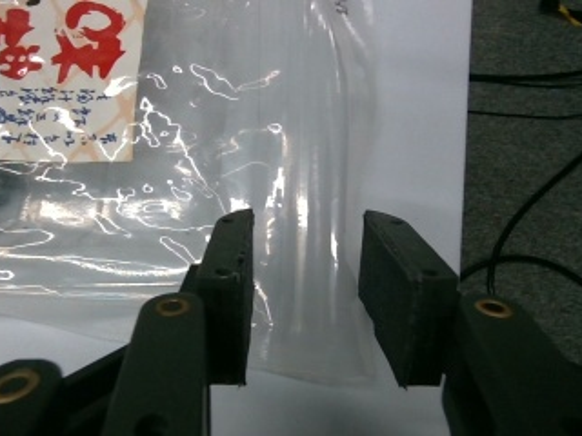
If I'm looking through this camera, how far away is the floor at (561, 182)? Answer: 86.5 cm
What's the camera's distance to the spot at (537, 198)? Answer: 84.9 cm
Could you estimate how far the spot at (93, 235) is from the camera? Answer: 11.6 cm
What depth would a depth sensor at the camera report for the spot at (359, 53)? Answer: 15.0 cm
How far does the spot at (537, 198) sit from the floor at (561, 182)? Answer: 7.0 cm
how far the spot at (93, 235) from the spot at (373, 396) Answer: 9.3 cm
